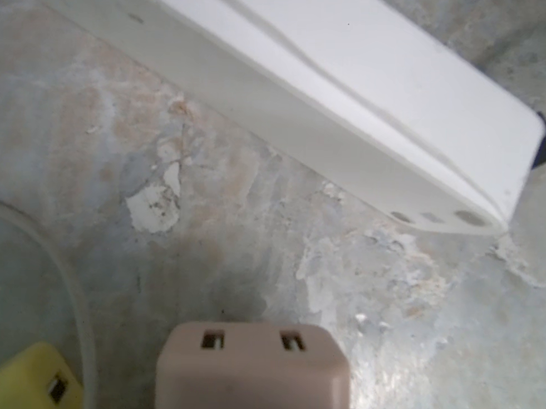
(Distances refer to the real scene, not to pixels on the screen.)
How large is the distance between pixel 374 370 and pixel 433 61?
0.282 feet

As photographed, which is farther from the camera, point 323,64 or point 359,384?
point 359,384

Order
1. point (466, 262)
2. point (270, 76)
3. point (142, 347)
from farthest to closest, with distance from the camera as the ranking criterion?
point (466, 262) > point (142, 347) > point (270, 76)

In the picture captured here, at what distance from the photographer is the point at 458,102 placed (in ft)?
0.28

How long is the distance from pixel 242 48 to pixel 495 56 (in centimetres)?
10.2

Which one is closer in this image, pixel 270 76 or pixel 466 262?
pixel 270 76

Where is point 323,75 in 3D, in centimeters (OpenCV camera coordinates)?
(1.0, -2.4, 7.8)

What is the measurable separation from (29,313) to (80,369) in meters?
0.02

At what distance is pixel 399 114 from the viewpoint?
8.2 centimetres

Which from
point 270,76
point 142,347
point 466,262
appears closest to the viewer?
point 270,76

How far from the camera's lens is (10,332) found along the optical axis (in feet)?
0.31

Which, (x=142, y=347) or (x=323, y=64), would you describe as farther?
(x=142, y=347)

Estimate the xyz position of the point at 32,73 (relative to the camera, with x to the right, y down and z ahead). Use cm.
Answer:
(-6.5, -3.3, 9.7)

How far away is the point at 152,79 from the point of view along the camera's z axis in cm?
10.5

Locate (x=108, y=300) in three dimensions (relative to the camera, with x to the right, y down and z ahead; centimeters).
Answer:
(-4.6, 2.5, 10.0)

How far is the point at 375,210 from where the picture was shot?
121 mm

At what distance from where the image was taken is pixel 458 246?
0.424ft

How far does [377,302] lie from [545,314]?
0.06 meters

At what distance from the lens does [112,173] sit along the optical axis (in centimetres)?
10.1

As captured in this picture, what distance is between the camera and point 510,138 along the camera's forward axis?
0.09 meters

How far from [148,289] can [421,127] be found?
0.08 metres

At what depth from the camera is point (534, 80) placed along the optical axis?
13.8 cm

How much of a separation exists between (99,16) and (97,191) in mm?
41
